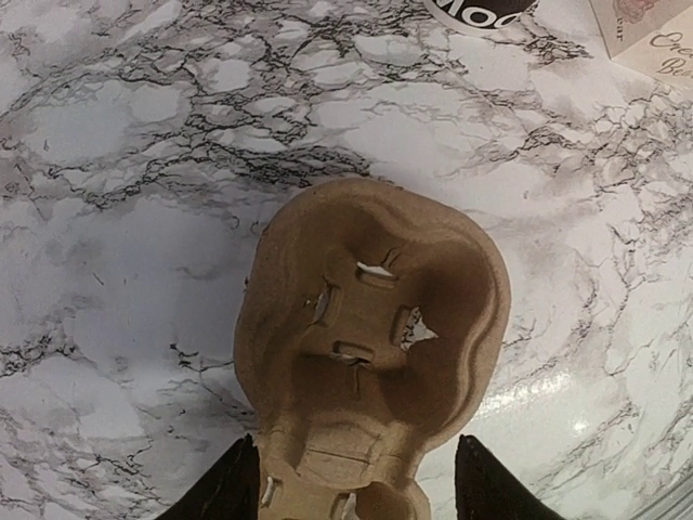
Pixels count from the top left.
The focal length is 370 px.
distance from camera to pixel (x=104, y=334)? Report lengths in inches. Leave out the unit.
6.4
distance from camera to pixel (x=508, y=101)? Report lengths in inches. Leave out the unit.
7.6
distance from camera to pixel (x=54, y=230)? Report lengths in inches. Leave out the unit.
6.3
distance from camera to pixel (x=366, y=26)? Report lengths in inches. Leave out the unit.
7.2
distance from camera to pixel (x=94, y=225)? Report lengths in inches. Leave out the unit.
6.4
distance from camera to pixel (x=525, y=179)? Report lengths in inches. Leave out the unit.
7.6
